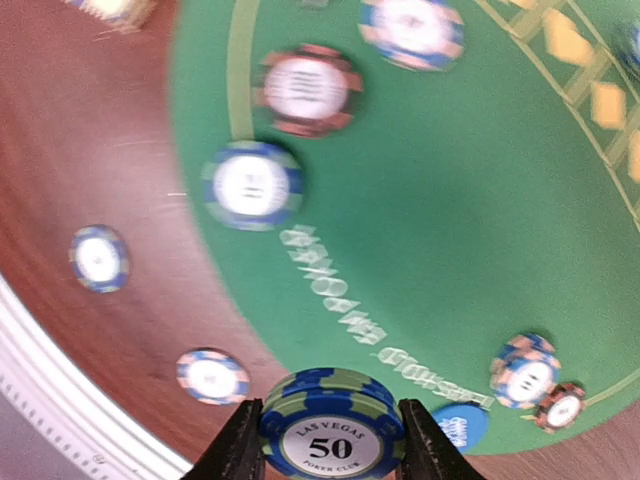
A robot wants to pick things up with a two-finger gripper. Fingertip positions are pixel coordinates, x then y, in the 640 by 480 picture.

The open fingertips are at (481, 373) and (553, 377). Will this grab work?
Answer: Yes

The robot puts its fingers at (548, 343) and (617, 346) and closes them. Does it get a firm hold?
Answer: No

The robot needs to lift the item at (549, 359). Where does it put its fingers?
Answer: [[481, 403], [562, 331]]

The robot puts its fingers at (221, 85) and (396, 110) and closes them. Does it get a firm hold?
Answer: Yes

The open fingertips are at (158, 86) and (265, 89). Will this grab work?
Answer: No

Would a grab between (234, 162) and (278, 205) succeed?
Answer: No

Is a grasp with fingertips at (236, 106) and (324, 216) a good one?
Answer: No

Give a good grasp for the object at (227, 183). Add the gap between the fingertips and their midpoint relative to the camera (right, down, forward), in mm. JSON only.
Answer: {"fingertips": [[236, 122], [273, 248]], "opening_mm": 61, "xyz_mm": [-32, -24, 152]}

